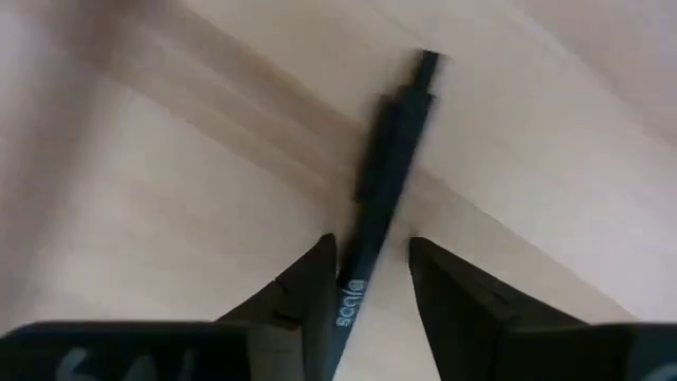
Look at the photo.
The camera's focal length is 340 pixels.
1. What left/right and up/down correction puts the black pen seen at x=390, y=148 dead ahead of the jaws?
0.4 cm right, 3.3 cm up
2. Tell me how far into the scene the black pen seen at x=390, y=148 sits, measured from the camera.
approx. 9.6 cm
